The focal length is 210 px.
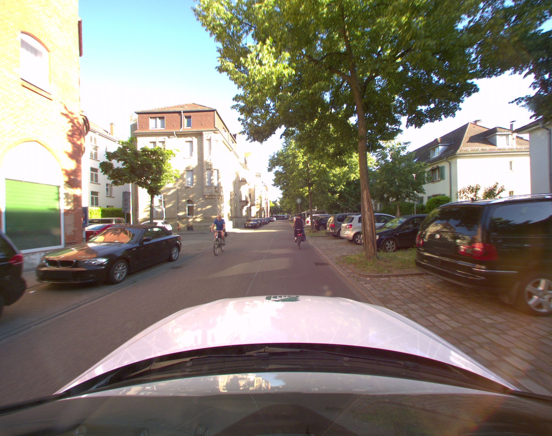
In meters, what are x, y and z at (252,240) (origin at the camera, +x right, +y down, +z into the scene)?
(-1.59, 1.48, 14.07)

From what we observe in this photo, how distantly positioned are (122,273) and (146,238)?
118 cm

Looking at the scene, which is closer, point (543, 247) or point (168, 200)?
point (543, 247)

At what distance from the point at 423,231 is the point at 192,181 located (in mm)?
25386

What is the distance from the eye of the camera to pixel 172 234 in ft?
26.0

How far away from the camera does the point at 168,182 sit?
15.8 m

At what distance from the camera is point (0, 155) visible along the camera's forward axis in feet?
19.5

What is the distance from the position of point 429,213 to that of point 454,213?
656 mm

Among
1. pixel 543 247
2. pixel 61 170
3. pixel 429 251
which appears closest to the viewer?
pixel 543 247

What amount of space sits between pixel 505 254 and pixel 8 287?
7.68 meters

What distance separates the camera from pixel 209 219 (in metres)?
25.1

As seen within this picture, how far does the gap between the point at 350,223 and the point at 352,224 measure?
0.18 meters

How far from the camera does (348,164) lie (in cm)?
824

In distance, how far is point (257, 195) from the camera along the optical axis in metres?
57.7

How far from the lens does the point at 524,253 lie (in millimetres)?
2983

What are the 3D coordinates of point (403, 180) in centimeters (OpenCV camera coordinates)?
(872, -256, 1398)

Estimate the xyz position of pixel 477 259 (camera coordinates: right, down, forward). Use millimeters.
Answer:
(3039, 619, 3085)

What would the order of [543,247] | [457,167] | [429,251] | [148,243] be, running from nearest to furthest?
[543,247], [429,251], [148,243], [457,167]

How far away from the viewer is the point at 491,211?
3226 mm

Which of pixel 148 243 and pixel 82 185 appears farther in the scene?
pixel 82 185

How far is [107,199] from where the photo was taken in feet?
110

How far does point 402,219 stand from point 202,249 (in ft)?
31.3

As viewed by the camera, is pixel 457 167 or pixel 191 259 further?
pixel 457 167
